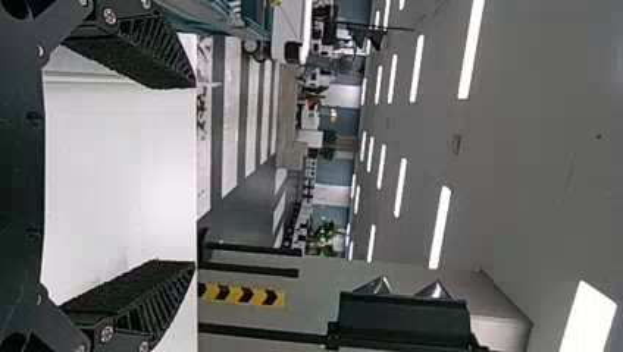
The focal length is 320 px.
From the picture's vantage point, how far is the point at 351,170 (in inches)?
421.53

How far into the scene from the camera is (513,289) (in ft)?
8.679

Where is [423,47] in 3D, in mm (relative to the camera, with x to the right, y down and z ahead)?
(2115, -2397, 5978)

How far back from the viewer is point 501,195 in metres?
2.965

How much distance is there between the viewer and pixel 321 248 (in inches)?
398.64

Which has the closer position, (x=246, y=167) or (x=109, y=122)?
(x=109, y=122)

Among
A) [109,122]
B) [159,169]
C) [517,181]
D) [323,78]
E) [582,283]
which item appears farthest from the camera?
[323,78]

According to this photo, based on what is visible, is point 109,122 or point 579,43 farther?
point 579,43

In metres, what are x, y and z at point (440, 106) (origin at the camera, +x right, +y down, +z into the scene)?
(1.938, -1.032, 4.798)

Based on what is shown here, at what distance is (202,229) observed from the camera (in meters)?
2.780

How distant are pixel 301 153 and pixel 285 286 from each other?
4891 millimetres

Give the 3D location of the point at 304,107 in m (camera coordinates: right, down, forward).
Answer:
(-0.199, -1.980, 9.457)

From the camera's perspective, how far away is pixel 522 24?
2875mm

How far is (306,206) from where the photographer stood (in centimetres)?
1092.6

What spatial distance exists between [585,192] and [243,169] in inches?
129.25

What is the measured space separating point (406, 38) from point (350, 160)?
4346 millimetres

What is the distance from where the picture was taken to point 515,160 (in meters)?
2.794

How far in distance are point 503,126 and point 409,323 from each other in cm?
224.5

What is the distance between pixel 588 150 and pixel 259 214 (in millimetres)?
4426

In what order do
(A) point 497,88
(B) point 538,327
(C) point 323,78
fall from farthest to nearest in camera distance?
1. (C) point 323,78
2. (A) point 497,88
3. (B) point 538,327

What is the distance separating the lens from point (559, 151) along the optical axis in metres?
2.275

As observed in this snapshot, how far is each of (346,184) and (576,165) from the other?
8.682m

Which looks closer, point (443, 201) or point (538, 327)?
point (538, 327)
